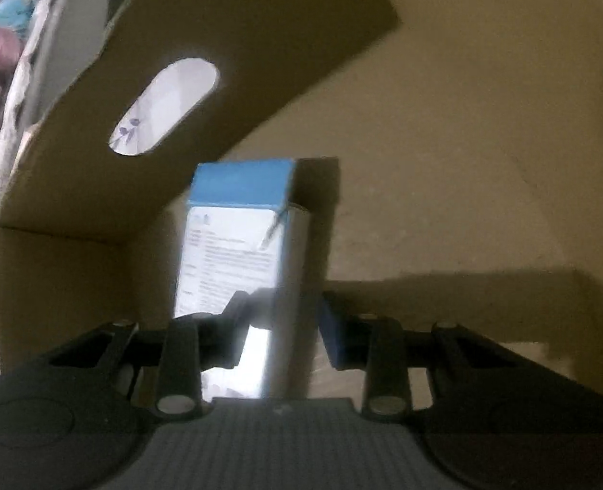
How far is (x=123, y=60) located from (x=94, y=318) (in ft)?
0.533

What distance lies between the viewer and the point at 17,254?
0.558ft

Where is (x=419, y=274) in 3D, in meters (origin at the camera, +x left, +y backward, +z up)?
(-0.045, -0.134, -0.011)

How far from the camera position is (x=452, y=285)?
0.414 feet

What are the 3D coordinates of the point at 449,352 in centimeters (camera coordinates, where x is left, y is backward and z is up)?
(-3.4, -7.5, -2.5)

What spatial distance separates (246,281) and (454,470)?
0.374ft

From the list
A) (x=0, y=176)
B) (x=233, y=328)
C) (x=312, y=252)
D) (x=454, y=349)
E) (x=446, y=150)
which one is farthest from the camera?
(x=0, y=176)

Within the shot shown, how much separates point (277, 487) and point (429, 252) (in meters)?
0.108

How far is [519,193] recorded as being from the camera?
11.5 centimetres

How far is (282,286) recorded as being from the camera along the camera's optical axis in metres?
0.144

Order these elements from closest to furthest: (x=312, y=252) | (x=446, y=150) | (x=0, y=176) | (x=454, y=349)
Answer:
(x=454, y=349) < (x=446, y=150) < (x=312, y=252) < (x=0, y=176)

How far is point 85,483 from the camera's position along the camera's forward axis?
0.037m

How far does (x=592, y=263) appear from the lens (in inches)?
3.84

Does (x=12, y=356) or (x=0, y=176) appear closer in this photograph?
(x=12, y=356)

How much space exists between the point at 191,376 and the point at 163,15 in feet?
0.381

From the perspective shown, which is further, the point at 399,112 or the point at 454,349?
the point at 399,112

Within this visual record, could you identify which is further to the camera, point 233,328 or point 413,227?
point 413,227

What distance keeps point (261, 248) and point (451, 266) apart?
0.075m

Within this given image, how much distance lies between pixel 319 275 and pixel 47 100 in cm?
79.2

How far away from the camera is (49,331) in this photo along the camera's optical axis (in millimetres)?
172

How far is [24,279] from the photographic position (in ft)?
0.558

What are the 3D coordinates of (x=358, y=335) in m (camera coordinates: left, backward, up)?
(-0.015, -0.093, -0.024)

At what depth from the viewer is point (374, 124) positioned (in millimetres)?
148
